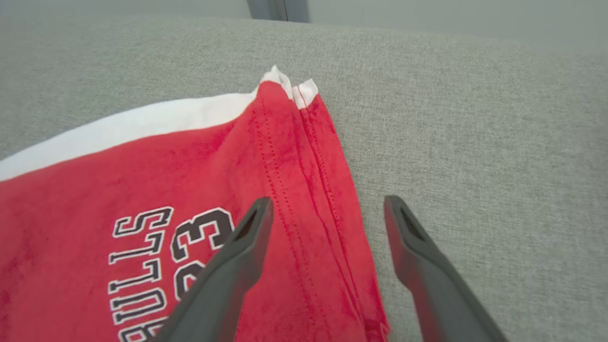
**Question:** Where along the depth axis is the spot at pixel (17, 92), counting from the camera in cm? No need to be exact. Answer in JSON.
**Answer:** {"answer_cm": 21}

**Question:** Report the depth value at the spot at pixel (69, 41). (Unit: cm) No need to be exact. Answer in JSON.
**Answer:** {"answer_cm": 24}

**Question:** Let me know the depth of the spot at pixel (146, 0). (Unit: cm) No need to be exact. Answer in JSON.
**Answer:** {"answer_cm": 58}

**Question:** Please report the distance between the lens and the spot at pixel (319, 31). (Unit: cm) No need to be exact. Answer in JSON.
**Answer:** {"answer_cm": 23}

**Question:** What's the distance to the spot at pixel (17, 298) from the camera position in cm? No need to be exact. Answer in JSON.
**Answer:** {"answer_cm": 12}

